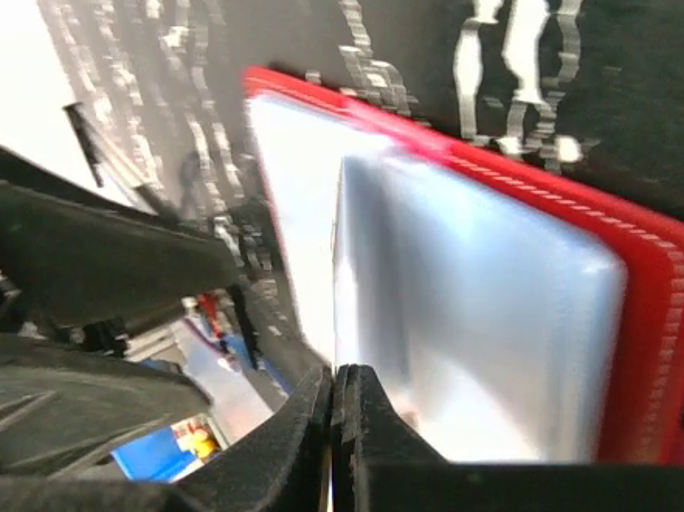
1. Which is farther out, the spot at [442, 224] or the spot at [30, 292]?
the spot at [30, 292]
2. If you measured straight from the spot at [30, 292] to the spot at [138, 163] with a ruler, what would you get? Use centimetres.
28.6 centimeters
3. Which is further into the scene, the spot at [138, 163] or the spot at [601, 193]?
the spot at [138, 163]
